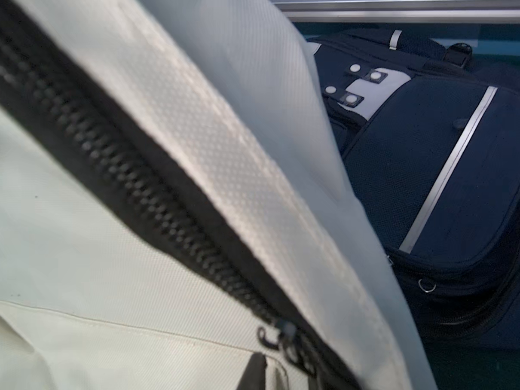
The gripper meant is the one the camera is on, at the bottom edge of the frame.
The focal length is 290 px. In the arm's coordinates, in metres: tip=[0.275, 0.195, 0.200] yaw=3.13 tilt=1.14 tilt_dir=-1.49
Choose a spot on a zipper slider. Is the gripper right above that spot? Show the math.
Zipper slider: pixel (282, 341)
Where the gripper would land: (282, 379)
Error right in the picture ~ 0.006 m
Error up in the picture ~ 0.003 m
Picture right, in the arm's axes = (cos(yaw), sin(yaw)) = (cos(3.13), sin(3.13)) = (-1.000, 0.012)
Picture up, in the arm's axes = (-sin(yaw), cos(yaw)) = (-0.012, -1.000)
Move = error right * picture right + error up * picture up = 0.006 * (-1.000, 0.012) + 0.003 * (-0.012, -1.000) = (-0.006, -0.003) m
New position = tip + move = (0.275, 0.195) + (-0.006, -0.003) = (0.269, 0.192) m
Distance to move = sqrt((-0.006)**2 + (-0.003)**2) = 0.007 m
Lined up (within 0.02 m)? 0.007 < 0.02, so yes
